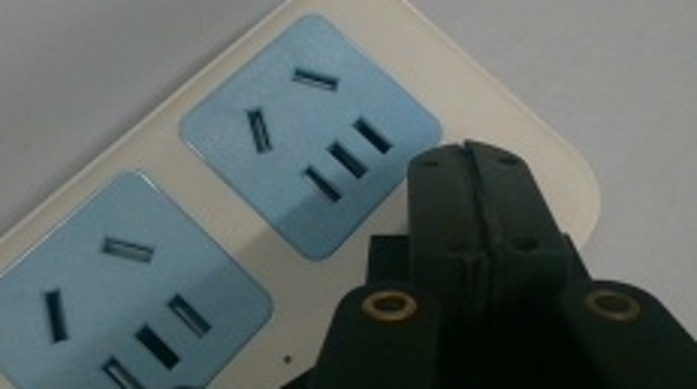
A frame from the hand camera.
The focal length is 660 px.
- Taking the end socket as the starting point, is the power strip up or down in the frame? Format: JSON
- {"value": "down"}
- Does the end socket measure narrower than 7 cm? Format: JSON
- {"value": true}
